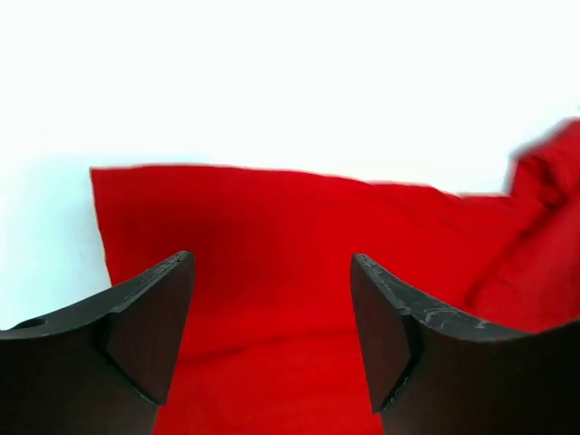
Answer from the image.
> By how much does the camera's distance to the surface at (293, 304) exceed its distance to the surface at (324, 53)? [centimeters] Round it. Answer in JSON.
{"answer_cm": 5}
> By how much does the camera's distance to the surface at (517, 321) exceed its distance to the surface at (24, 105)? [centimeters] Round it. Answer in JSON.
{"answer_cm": 16}
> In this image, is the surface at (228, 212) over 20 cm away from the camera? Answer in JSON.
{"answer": true}
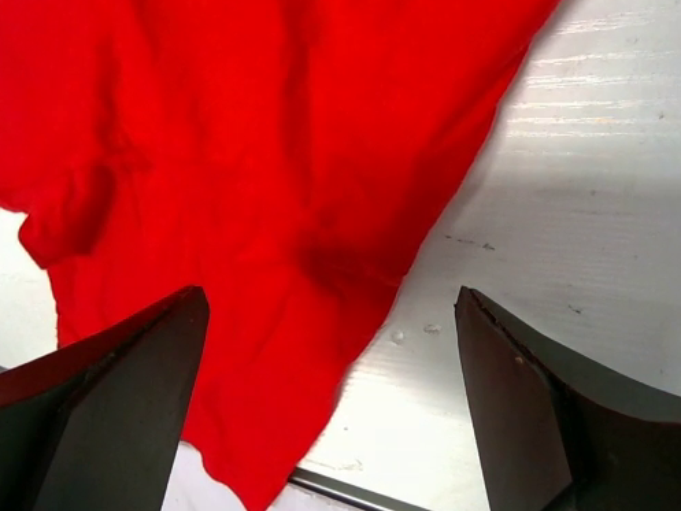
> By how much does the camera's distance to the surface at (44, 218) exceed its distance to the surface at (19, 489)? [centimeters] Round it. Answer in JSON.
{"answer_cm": 16}
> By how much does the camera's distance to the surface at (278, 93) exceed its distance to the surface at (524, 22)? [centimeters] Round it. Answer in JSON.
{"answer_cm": 4}
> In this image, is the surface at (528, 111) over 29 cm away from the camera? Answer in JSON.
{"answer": false}
